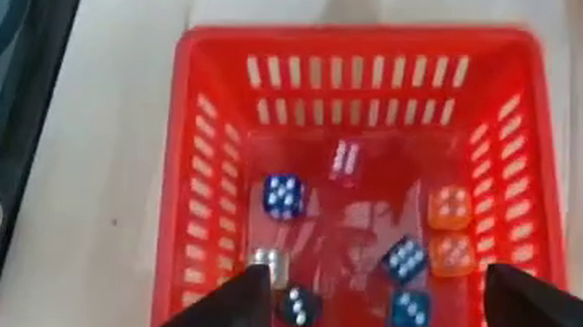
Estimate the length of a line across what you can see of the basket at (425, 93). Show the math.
Real span: about 11.4 cm
Edges: (157, 255), (562, 255)
Span in the image = 562 - 157 = 405 px
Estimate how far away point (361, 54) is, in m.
0.172
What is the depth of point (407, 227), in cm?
20.4
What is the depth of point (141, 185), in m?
0.213
